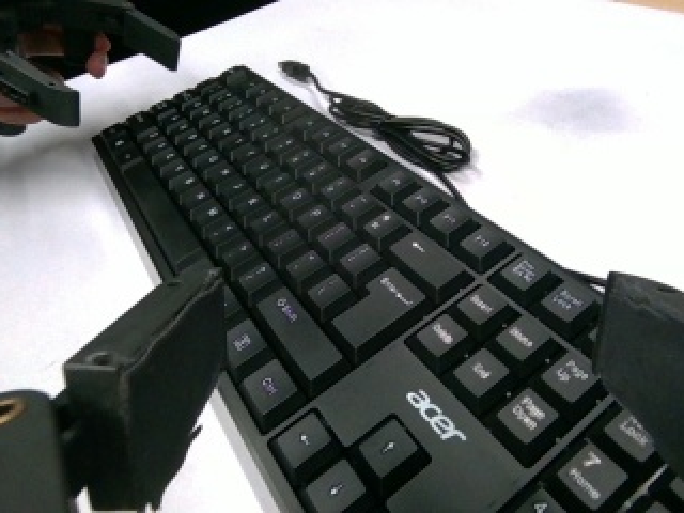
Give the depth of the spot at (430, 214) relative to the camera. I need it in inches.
8.1 in
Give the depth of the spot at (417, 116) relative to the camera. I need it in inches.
12.0 in
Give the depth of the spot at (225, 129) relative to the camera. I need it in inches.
11.8 in
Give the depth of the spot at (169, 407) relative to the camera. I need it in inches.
2.8 in
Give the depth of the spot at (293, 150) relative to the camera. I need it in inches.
10.4 in
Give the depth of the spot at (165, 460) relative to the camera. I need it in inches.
2.8 in
